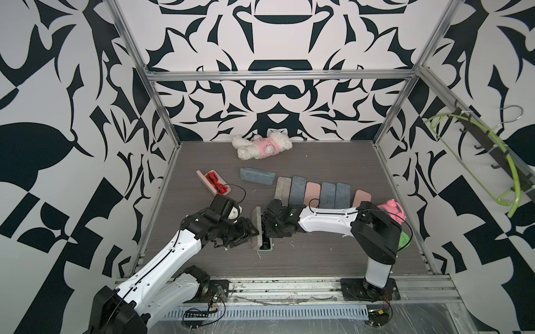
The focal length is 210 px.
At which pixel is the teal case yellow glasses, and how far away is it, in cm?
(283, 187), 99.5 cm
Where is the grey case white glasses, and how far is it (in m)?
(298, 183), 1.012 m
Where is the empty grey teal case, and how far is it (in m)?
(253, 175), 0.999 m
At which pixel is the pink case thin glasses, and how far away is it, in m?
(312, 189), 0.994 m
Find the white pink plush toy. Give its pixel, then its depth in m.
(256, 148), 1.071 m
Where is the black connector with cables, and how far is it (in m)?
(190, 314), 0.735 m
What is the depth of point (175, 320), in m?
0.704
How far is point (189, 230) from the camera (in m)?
0.533
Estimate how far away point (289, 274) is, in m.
0.792
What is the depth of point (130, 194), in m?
0.867
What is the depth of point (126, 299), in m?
0.401
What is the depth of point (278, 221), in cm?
69.6
